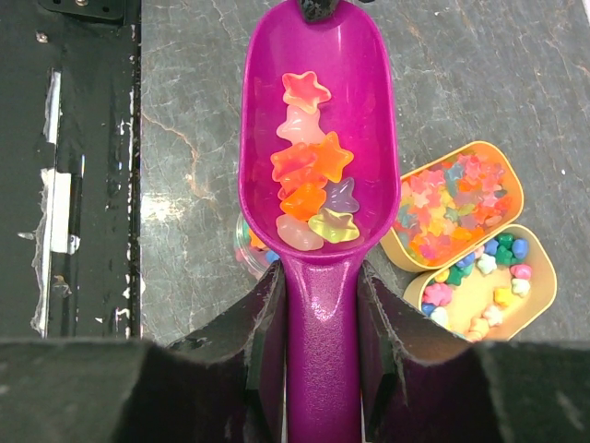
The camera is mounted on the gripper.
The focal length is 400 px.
3D dist the purple scoop at pixel 354,73 to the spot at pixel 379,75: 0.5 inches
the spot at pixel 5,34 camera distance: 14.7 inches
camera-nearest of the spot at pixel 356,290 and the purple scoop at pixel 354,73: the spot at pixel 356,290
